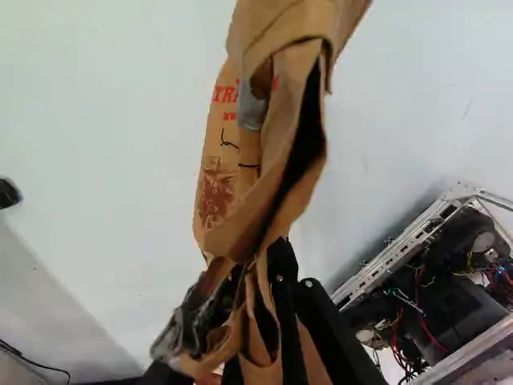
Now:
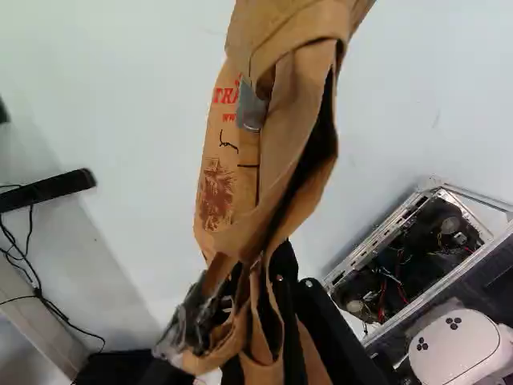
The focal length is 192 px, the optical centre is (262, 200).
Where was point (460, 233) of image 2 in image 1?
[492, 250]
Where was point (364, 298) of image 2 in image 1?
[376, 327]
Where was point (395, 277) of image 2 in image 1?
[414, 303]
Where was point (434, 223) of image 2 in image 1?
[464, 239]
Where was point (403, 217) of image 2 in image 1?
[425, 231]
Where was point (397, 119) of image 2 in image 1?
[424, 107]
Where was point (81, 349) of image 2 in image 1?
[44, 383]
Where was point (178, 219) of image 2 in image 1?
[140, 240]
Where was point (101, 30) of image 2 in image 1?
out of view
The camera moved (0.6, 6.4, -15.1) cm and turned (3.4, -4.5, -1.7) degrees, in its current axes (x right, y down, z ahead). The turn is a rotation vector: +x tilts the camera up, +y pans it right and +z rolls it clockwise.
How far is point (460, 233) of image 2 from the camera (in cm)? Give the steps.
Match in image 1: (492, 250)
Lens distortion: too large to triangulate
Estimated depth ≈ 52.5 cm
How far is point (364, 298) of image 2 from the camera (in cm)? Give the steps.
Match in image 1: (376, 327)
Lens distortion: small
Without the rotation = (376, 327) rotated by (-3.4, 4.5, 1.7) degrees = (399, 355)
Disparity in y = 355 - 298 = 57 px
Pixels from centre = 355 - 200 = 155 px
Depth = (focal length × move down - pixels from centre × move ahead) / disparity = (192 × 6.4 - 155 × (-15.1)) / 57 = (1228.8 - (-2340.5)) / 57 = 3569.3 / 57 = 62.6 cm
